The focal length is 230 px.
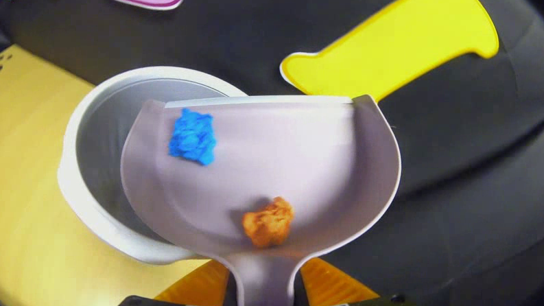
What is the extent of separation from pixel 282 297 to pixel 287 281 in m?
0.011

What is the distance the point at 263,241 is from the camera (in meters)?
0.136

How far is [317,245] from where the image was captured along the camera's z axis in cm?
12.5

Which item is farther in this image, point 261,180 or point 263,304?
point 261,180

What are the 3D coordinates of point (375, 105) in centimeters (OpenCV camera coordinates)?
(9.0, -4.7, 17.2)

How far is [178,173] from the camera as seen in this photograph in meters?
0.169

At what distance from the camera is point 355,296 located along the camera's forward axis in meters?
0.076

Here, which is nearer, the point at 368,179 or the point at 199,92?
the point at 368,179

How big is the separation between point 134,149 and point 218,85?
14.7 cm

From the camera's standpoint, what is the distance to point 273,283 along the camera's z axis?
0.313ft

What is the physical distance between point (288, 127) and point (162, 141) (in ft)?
0.366

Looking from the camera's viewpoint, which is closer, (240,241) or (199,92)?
(240,241)

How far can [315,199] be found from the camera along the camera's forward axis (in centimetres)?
16.1

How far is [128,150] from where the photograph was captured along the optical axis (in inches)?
5.68

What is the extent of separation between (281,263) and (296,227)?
46mm

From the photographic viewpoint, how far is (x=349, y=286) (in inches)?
3.39

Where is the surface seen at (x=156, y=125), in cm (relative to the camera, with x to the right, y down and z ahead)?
(-10.4, -2.8, 17.9)
